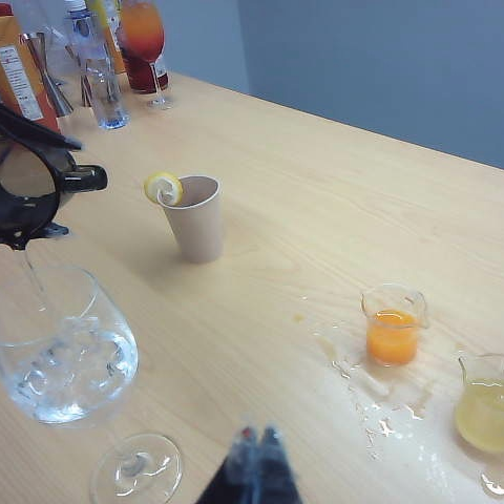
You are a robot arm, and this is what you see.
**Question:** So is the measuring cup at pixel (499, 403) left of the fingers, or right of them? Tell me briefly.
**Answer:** Right, as far as I can tell.

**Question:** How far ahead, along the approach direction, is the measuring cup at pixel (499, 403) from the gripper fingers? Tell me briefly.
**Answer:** Looks like 22.2cm.

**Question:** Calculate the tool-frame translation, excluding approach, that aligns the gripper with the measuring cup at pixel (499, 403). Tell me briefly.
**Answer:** Move 17.0cm right and 24.3cm down.

